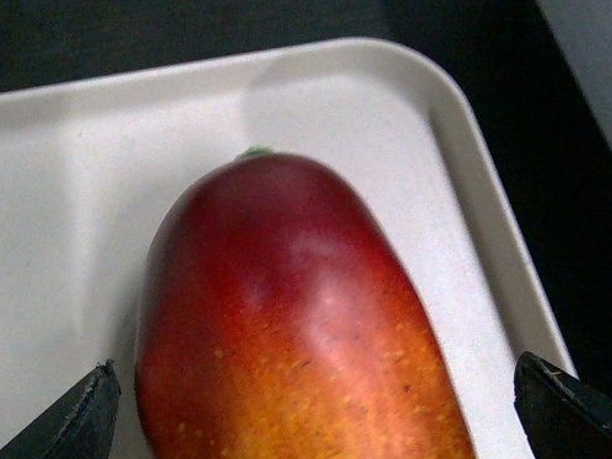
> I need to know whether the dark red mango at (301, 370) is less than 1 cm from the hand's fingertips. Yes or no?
No
